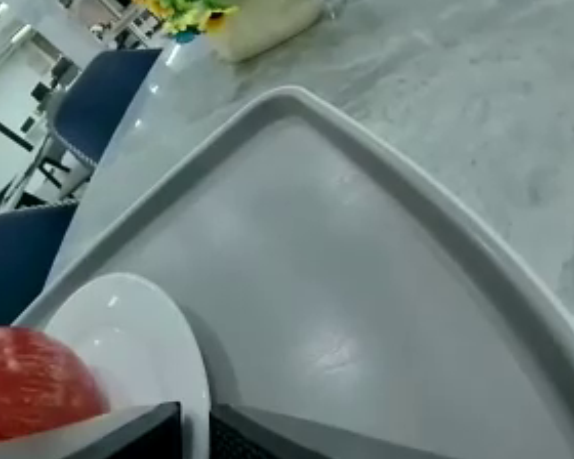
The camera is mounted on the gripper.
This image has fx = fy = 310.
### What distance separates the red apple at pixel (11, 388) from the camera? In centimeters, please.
8.3 centimeters

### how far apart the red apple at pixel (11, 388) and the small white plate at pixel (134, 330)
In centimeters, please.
6.3 centimeters

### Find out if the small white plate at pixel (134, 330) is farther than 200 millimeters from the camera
no

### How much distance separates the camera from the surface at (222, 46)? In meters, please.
0.297 meters

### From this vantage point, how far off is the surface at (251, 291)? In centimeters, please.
14.0 centimeters

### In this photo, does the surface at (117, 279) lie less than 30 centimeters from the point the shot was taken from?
yes

